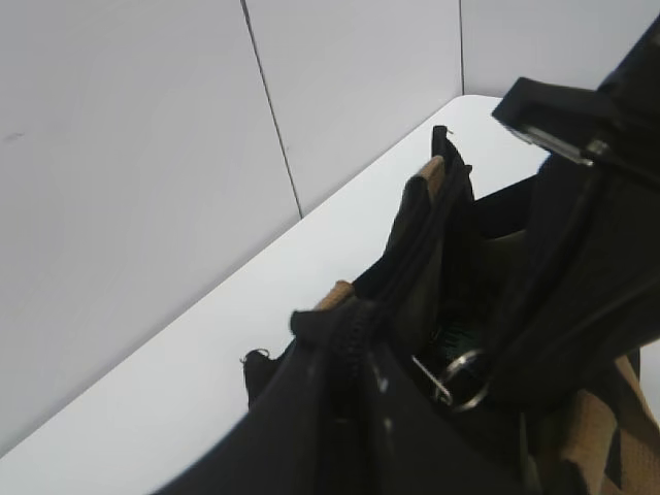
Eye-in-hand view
Q1. Check whether the spot at pixel <85, 122> lies at a greater depth than the spot at pixel <216, 202>. (yes/no)
A1. no

Q2. Depth reading at the grey wall located at <156, 156>? (Unit: mm)
A2. around 451mm

Q3. Tell me how much more distant the spot at pixel <537, 32> is than the spot at pixel <105, 179>. (Unit: mm)
A3. around 267mm

Q4. distance from camera to the spot at pixel <55, 402>? (Unit: mm)
A4. around 443mm

Q5. How far does the camera sit from the spot at pixel <416, 83>? (Unit: mm)
A5. around 709mm

